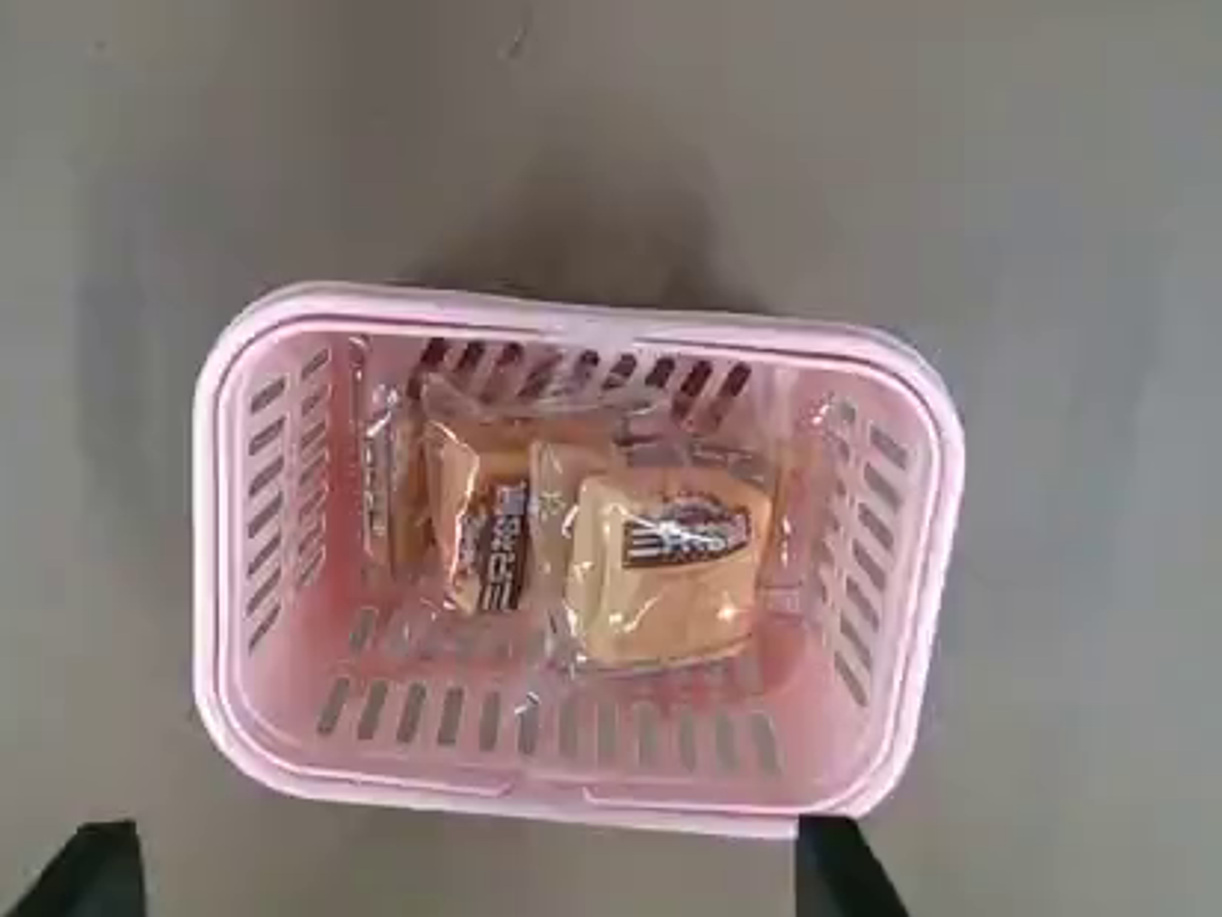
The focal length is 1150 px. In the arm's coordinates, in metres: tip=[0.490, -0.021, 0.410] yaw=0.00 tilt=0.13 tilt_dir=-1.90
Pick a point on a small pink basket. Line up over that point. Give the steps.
Small pink basket: pixel (569, 749)
Going straight down, the gripper lands at: (562, 341)
Gap right in the picture ≈ 0.006 m
Gap up in the picture ≈ -0.148 m
Picture right, in the arm's axes = (cos(yaw), sin(yaw)) = (cos(0.00), sin(0.00)) = (1.000, 0.000)
Picture up, in the arm's axes = (-sin(yaw), cos(yaw)) = (0.000, 1.000)
Move = gap right * picture right + gap up * picture up = 0.006 * (1.000, 0.000) + (-0.148) * (0.000, 1.000) = (0.006, -0.148) m
Target = tip + move = (0.490, -0.021) + (0.006, -0.148) = (0.496, -0.169) m
Distance to move = sqrt(0.006^2 + (-0.148)^2) = 0.148 m
Already lined up (within 0.02 m)? 0.148 >= 0.02, so no
